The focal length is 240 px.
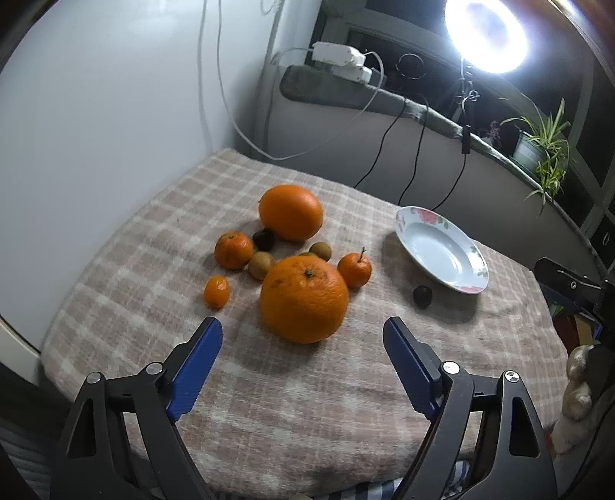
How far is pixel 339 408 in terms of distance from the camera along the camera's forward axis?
6.13 inches

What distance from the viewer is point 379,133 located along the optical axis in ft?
1.512

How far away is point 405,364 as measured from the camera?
0.082 m

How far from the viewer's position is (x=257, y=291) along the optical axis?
0.726 feet

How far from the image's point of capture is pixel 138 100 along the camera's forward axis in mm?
179

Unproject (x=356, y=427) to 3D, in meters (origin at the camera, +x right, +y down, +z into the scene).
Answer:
(0.042, 0.133, 0.145)

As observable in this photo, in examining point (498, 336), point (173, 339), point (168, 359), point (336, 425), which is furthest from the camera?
point (498, 336)

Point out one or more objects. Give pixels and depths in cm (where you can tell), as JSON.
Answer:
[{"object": "potted plant", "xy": [545, 150]}, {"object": "bright ring lamp", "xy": [486, 34]}, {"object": "white floral plate", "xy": [441, 250], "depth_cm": 33.7}, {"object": "lone dark fruit", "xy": [423, 296], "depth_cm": 24.9}, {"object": "white wall panel", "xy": [96, 134]}]

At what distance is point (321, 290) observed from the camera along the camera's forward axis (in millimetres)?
171

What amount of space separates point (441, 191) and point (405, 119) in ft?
0.659

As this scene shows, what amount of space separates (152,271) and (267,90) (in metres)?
0.483

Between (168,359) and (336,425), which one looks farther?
(336,425)

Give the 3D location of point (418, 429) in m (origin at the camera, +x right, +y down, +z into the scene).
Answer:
(0.099, 0.149, 0.144)

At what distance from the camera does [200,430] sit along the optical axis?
12.1 centimetres

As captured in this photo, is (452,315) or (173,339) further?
(452,315)

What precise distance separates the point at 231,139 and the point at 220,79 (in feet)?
0.509

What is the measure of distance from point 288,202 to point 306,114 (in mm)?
353

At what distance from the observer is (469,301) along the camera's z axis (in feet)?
0.912
